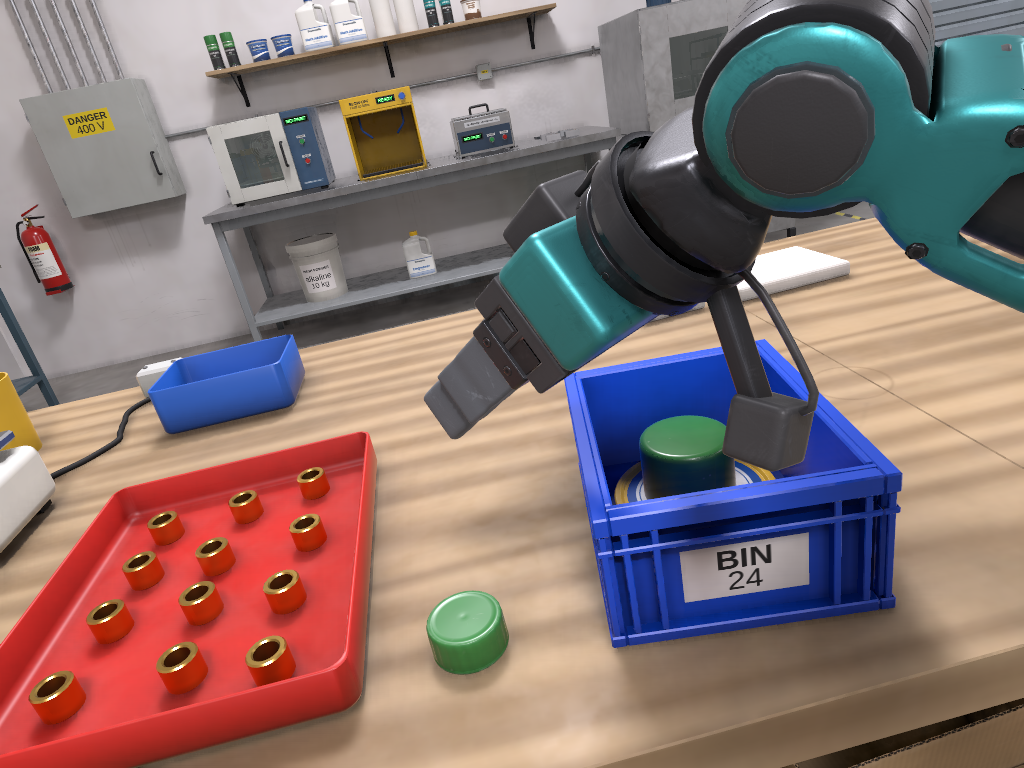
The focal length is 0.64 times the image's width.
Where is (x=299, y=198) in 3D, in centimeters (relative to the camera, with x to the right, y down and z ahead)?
(-113.2, -98.9, 356.0)

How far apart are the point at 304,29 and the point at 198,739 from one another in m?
4.091

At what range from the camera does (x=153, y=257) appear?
4231 mm

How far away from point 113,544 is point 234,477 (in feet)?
0.368

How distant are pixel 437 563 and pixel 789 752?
252 millimetres

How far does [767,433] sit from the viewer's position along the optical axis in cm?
23.5

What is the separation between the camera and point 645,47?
11.326 ft

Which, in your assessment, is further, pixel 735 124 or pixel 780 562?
pixel 780 562

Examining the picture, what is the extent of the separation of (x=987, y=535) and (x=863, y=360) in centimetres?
27.2

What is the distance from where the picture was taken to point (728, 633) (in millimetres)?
381

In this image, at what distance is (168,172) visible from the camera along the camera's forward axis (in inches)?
153.30

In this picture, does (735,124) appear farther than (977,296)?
No

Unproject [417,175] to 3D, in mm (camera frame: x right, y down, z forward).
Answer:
(-511, -1126, 3608)

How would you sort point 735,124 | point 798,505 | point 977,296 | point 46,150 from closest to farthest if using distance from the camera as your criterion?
point 735,124 < point 798,505 < point 977,296 < point 46,150

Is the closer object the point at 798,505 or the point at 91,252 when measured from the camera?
the point at 798,505

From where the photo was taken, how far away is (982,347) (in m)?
0.631

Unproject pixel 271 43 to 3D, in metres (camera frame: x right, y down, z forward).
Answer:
(-1.403, -1.986, 3.896)

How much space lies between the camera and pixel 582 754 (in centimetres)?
33.0

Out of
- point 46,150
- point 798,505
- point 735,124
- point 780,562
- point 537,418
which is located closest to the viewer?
point 735,124

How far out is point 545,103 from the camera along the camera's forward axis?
4.249 m

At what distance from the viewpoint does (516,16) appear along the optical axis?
12.742 feet

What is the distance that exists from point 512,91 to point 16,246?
3195 millimetres

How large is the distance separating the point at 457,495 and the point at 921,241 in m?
0.430
